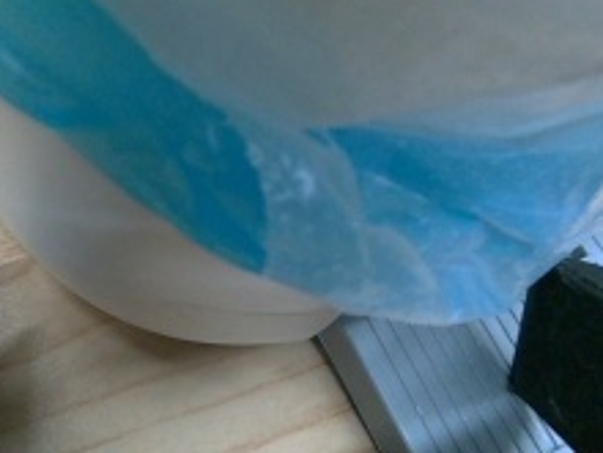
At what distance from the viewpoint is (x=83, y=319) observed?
0.097m

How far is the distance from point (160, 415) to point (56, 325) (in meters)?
0.024

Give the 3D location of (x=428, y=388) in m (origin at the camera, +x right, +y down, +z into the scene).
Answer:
(0.020, 0.026, 0.100)

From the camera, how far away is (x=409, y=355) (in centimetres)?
10.3

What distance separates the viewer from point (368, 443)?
0.332 ft

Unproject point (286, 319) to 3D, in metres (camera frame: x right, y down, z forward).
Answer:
(-0.003, 0.015, 0.094)

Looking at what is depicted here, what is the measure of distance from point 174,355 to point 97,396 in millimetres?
15

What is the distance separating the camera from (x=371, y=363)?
0.099 metres

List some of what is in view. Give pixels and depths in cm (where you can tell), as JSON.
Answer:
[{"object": "pale blue-tinted plastic liner", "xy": [374, 168]}, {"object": "grey ribbed pedal", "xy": [456, 402], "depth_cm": 10.0}]

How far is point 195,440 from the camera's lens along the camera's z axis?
9.2cm

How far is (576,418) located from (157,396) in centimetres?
6.0

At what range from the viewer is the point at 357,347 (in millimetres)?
100

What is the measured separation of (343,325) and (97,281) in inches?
1.65

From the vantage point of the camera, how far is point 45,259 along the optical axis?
0.280 ft

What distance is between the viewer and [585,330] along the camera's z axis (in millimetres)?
82
